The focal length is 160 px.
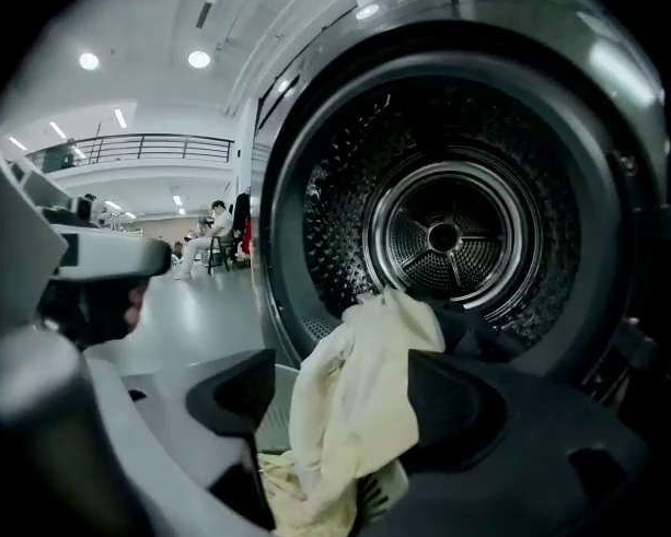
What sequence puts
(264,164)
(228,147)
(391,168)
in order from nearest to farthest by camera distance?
(264,164), (391,168), (228,147)

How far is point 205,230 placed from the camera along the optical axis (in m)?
3.192

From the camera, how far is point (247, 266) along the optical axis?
284.6 centimetres

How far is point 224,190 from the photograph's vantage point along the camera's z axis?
430.9 cm

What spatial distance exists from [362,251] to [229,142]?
568.4cm

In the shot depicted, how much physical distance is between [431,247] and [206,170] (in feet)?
17.623

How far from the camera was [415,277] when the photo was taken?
57.3 centimetres

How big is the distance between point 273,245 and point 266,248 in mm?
29

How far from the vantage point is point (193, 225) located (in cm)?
359.9

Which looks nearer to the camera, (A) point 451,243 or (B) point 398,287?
(A) point 451,243

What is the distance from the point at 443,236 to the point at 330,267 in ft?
1.278

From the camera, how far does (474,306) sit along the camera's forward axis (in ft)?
1.363

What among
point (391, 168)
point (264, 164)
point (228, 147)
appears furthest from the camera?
point (228, 147)

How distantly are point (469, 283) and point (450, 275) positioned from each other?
2.65 inches

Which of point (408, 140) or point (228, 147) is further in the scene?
point (228, 147)

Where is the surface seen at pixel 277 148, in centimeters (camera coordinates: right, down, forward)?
(-9.5, -19.7, 22.7)

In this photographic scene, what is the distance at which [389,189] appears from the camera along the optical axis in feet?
1.843

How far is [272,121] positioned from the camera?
22.1cm

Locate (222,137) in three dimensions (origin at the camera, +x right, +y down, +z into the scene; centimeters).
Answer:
(-326.6, -380.5, 346.7)

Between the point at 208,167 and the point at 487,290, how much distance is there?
221.01 inches

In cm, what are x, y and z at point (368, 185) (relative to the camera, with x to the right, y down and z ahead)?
(11.6, -29.4, 54.1)

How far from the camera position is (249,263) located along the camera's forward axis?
286.4cm

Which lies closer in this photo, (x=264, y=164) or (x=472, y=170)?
(x=264, y=164)
